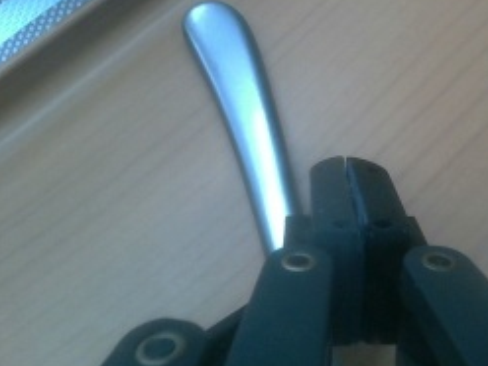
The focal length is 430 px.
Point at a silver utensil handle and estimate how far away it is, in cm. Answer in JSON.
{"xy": [243, 91], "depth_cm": 12.0}
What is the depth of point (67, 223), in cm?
11.0
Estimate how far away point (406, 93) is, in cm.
12.6
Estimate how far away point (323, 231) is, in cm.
7.7
